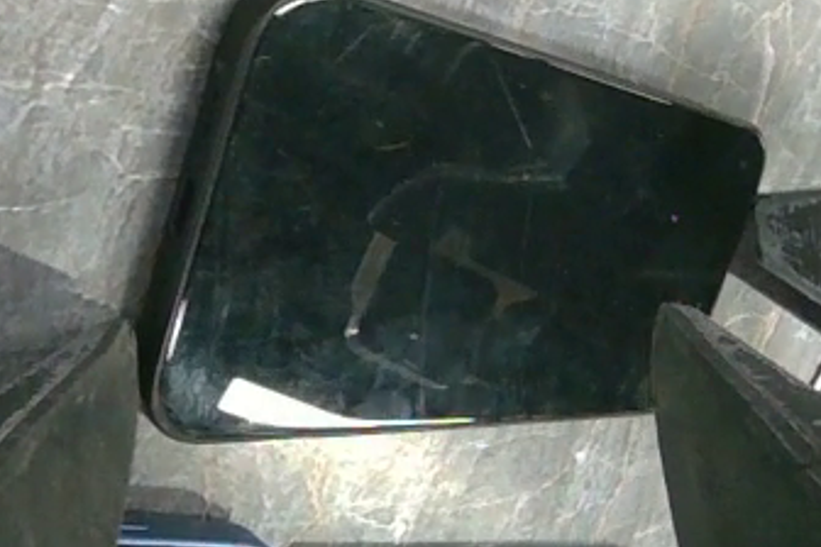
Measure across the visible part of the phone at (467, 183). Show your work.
Physical size ≈ 6.8 cm
Edges: (397, 425), (508, 45)
Size in the image = sqrt((508 - 397)^2 + (425 - 45)^2) = 396 px
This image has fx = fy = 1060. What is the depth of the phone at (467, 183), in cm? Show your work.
Distance = focal length * physical size / size in the image = 1060 * 6.8 / 396 = 18.2 cm
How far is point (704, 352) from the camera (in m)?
0.122
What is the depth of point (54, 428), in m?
0.102
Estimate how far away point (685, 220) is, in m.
0.224
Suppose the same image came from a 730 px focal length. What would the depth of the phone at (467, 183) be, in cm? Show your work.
Distance = focal length * physical size / size in the image = 730 * 6.8 / 396 = 12.5 cm
